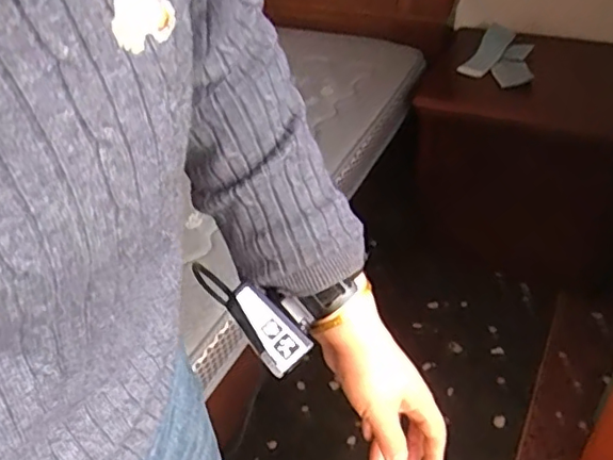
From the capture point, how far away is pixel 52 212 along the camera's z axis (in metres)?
0.17

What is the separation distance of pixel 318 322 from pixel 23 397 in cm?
25.5

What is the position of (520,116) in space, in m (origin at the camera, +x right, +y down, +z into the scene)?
(0.455, -0.239, 1.345)

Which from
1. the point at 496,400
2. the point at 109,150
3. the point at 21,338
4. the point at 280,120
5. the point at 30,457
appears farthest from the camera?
the point at 496,400

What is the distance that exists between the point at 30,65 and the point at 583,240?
1.39m

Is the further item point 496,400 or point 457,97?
point 457,97

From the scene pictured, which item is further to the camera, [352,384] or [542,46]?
[542,46]

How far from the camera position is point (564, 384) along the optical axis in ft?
4.19

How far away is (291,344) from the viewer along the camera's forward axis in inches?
17.05

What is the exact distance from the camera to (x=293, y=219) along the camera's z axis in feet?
1.39

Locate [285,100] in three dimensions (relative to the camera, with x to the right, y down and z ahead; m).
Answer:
(-0.014, -0.085, 0.420)

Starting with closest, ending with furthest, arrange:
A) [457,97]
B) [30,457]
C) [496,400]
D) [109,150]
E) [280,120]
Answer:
1. [109,150]
2. [30,457]
3. [280,120]
4. [496,400]
5. [457,97]

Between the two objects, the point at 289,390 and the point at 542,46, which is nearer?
the point at 289,390

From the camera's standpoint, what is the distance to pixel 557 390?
1.27 m

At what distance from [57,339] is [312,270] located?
227mm

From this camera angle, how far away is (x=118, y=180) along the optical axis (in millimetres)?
189

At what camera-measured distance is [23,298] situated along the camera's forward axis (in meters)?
0.18

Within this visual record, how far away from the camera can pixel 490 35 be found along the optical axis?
138.9 cm

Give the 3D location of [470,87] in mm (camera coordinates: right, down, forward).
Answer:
(361, -311, 1397)

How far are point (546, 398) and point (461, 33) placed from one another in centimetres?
83.3

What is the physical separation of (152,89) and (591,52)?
141.9 centimetres

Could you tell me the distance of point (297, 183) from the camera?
0.42 m

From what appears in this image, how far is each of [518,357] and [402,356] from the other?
3.233 ft
